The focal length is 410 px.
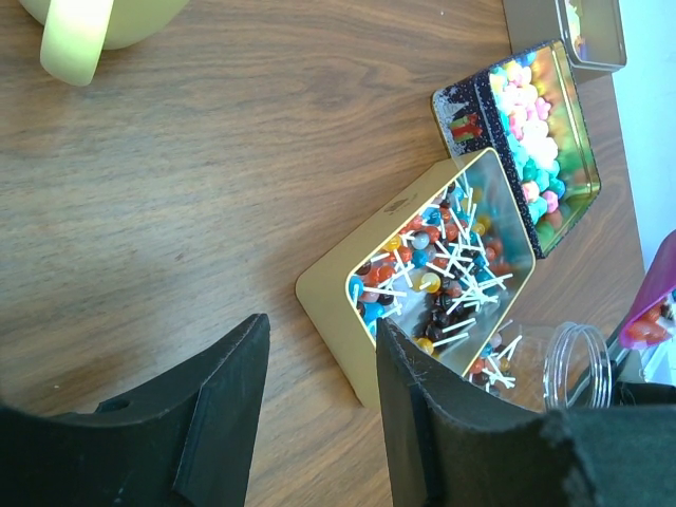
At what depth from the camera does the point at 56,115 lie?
0.184 m

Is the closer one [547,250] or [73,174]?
[73,174]

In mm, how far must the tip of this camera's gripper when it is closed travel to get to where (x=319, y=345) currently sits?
124

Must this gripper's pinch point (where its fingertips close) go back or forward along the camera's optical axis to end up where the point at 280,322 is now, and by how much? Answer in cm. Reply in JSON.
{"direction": "forward", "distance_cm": 10.2}

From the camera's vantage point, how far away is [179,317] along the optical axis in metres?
0.213

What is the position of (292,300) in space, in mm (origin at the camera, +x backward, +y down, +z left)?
(-256, 27, 33)

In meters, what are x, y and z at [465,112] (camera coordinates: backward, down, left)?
(-0.335, -0.118, -0.098)

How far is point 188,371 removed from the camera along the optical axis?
0.299ft

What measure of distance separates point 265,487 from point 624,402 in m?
0.527

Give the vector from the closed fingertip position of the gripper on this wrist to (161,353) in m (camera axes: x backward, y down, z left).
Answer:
(-0.058, 0.024, 0.084)

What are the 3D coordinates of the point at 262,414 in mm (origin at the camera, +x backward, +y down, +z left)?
(-239, 92, 48)

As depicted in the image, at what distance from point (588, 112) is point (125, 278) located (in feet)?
2.098

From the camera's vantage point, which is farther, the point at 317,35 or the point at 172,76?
the point at 317,35

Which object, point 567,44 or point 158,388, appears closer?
point 158,388

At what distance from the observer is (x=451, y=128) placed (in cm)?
35.1

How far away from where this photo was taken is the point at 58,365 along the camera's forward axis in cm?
17.9

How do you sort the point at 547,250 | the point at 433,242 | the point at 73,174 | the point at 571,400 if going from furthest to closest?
the point at 571,400, the point at 547,250, the point at 433,242, the point at 73,174

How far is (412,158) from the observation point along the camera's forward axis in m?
0.336

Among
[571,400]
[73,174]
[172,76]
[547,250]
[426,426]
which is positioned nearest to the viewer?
[426,426]

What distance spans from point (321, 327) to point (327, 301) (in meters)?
0.028

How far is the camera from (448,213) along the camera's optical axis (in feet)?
1.101

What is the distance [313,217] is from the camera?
27.0cm

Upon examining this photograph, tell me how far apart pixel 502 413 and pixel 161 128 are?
0.693 feet

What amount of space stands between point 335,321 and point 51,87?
18.1 cm

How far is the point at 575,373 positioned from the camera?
507 millimetres

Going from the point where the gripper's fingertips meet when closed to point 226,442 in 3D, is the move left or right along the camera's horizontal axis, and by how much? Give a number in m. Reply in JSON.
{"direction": "left", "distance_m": 0.018}

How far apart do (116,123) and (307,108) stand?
4.67 inches
